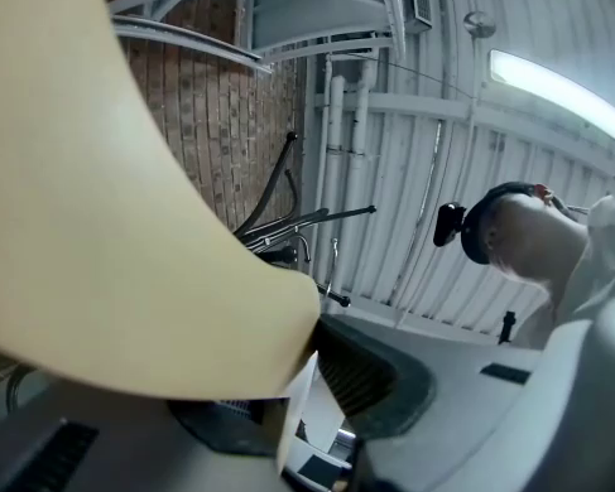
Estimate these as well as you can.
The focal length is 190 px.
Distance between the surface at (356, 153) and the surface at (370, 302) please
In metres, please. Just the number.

1.60

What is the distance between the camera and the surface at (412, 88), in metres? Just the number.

1.06

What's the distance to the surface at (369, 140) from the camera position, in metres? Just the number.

1.38

